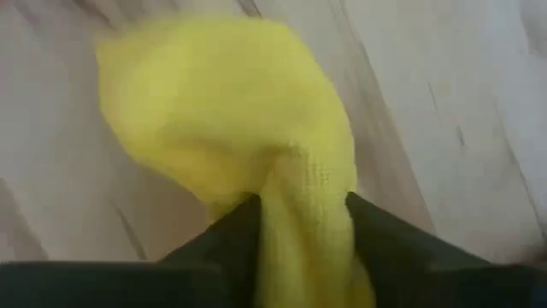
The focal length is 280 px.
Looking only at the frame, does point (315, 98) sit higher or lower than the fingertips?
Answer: Higher
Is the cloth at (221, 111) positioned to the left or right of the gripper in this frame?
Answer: Left
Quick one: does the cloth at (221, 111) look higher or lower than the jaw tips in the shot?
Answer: Higher
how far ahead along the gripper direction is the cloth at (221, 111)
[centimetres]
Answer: Approx. 1.3 cm
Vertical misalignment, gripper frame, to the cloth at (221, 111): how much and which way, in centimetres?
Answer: 3.3 cm up
